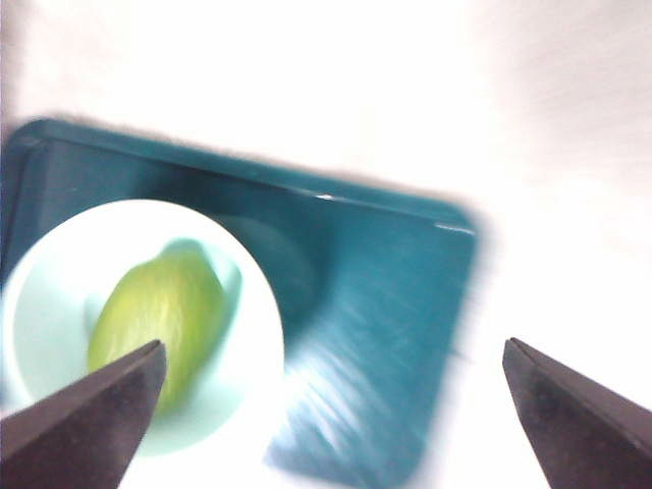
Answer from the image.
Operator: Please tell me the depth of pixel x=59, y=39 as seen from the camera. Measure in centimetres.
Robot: Approximately 24 cm.
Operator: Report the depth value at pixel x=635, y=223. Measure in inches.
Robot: Approximately 9 in.
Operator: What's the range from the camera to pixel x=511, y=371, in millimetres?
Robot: Approximately 117 mm.
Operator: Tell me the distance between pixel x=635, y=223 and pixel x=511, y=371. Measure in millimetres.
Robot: Approximately 155 mm.
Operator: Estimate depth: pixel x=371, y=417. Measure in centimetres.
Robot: Approximately 24 cm.
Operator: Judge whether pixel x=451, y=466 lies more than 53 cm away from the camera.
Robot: Nope.
